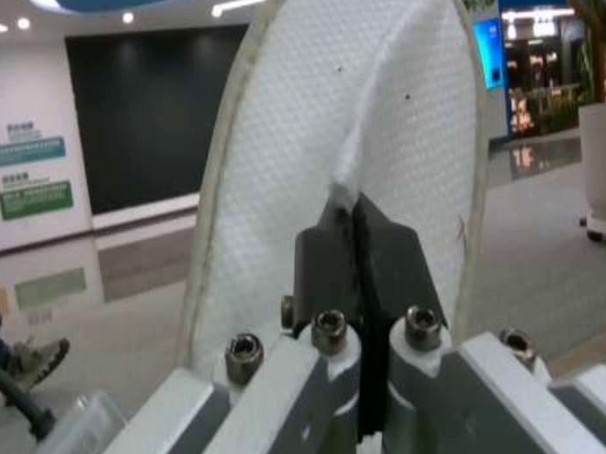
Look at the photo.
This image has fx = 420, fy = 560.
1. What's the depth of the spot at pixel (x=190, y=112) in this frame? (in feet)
19.6 ft
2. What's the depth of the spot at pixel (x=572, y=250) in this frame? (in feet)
6.0 ft
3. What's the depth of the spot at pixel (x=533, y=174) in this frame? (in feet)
13.1 ft
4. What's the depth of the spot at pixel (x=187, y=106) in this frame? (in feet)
19.5 ft
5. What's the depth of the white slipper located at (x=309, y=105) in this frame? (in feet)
0.5 ft
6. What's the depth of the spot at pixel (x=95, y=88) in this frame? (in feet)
18.6 ft
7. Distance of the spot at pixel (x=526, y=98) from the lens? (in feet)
19.9 ft
